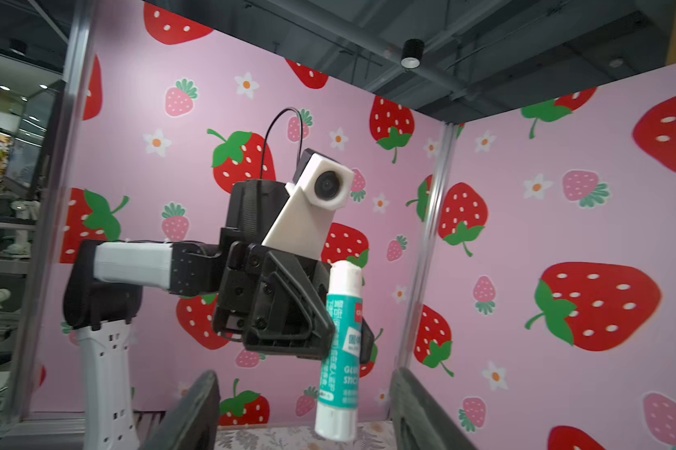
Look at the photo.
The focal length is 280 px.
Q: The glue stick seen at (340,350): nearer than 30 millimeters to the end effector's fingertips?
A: No
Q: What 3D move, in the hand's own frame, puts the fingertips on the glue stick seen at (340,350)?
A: Right by 18 millimeters, then down by 22 millimeters, then forward by 35 millimeters
